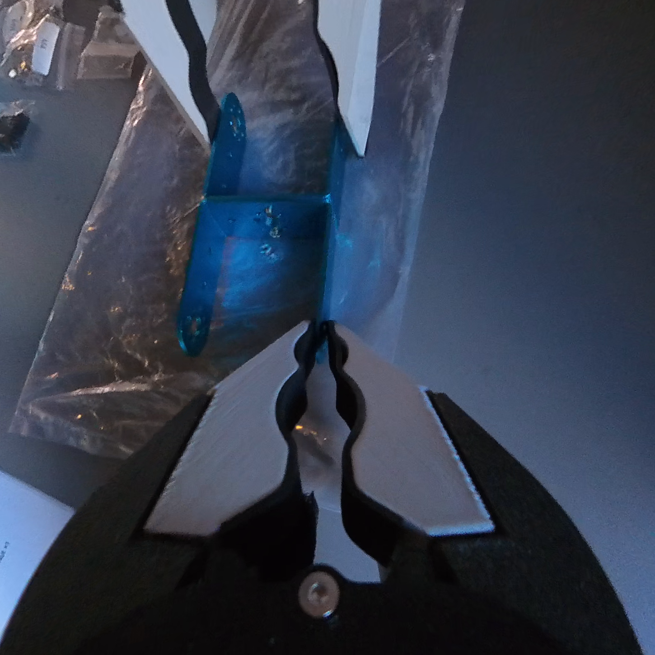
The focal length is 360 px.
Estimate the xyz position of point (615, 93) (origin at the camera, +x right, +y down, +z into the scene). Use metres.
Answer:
(0.127, -0.102, 0.172)

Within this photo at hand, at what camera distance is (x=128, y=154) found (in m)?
0.211

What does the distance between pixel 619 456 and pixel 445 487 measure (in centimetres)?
10.2

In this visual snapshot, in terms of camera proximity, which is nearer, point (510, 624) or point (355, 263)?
point (510, 624)

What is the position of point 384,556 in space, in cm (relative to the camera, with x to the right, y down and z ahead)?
(1.1, 4.6, 6.9)

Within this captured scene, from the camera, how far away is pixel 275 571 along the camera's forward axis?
13.3 centimetres

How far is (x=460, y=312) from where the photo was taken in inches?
6.05

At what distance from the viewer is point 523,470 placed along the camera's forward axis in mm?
73

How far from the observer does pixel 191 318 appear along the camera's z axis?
155 mm

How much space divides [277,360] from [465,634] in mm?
77

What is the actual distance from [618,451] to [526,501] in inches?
3.63

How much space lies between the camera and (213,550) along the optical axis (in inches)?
2.26

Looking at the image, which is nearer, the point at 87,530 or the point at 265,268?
the point at 87,530

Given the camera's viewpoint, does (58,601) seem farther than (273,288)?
No

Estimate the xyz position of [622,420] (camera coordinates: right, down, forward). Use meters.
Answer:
(0.107, 0.034, 0.131)

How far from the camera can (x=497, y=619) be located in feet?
0.150

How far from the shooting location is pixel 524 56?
0.608ft

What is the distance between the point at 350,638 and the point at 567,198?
0.180m

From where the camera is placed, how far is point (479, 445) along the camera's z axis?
0.258 feet

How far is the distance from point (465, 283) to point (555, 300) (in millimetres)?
35

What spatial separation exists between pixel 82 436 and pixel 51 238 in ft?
0.370
